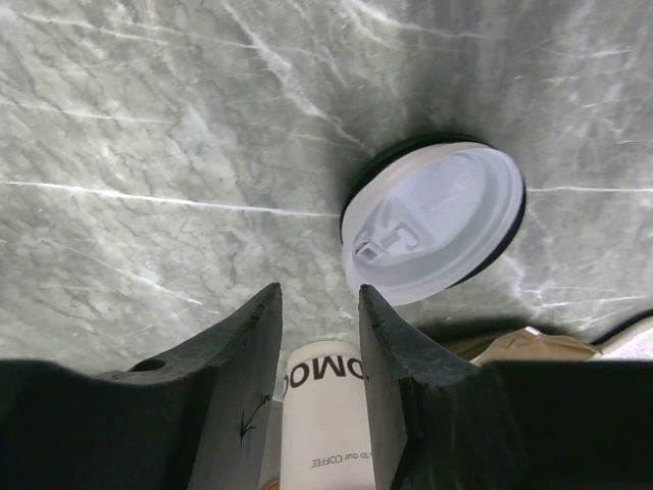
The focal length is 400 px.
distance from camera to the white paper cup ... 256mm
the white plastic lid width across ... 91mm
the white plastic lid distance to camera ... 204mm
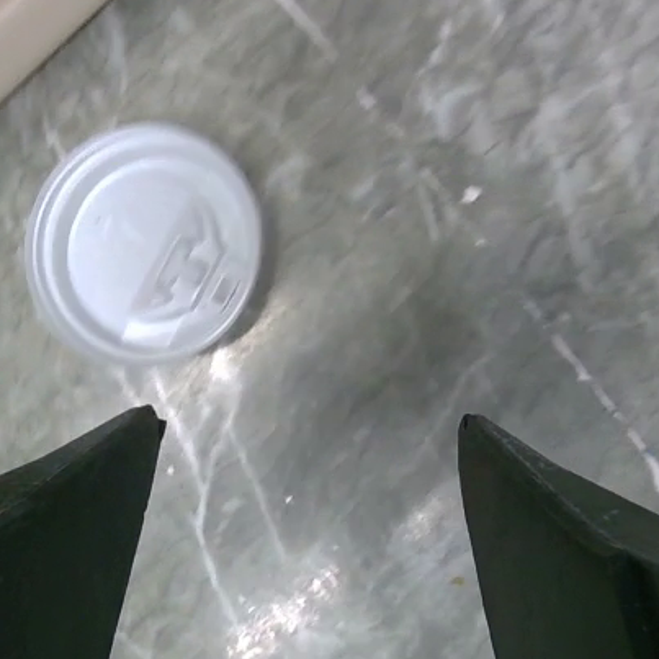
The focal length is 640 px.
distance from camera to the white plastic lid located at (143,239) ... 257mm
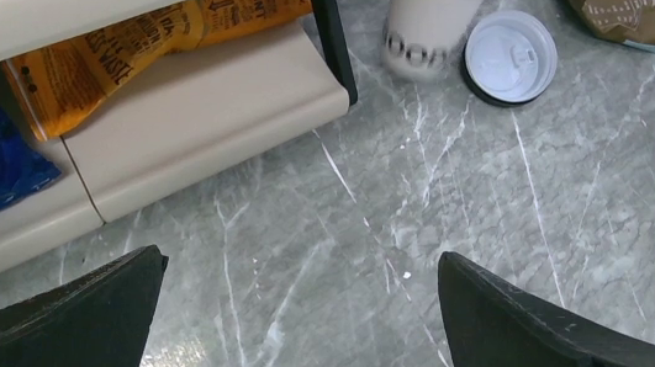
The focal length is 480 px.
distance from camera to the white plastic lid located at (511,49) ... 485mm
